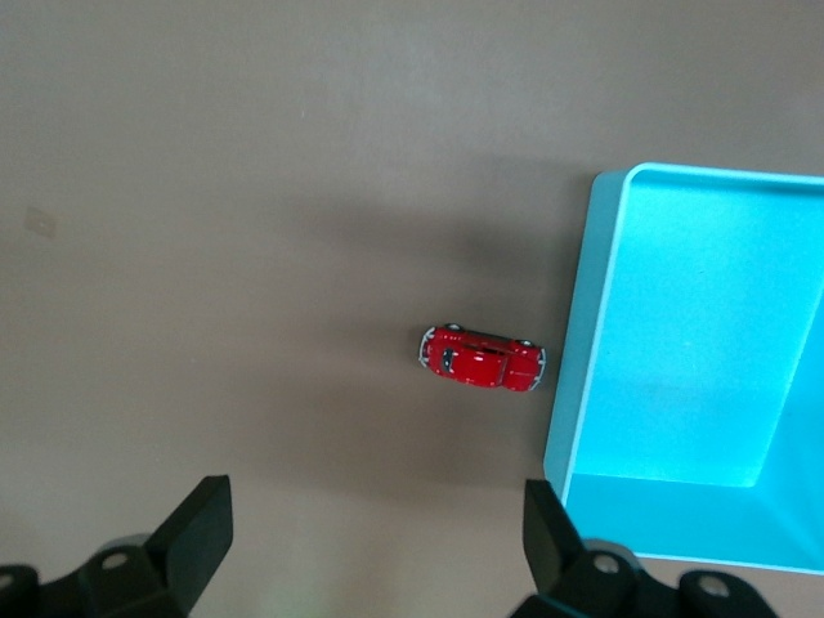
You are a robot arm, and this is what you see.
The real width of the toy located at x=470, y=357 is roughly 5 cm.
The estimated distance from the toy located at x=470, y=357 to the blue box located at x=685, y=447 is 25 cm.
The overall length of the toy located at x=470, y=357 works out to 11 cm.
